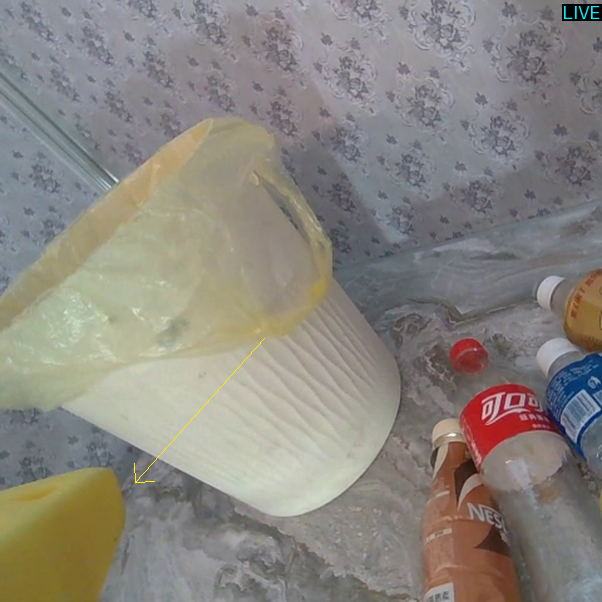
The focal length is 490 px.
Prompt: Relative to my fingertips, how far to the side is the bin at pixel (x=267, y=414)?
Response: About 7 cm left, I think.

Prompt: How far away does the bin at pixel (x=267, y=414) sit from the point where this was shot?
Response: Approximately 38 cm.

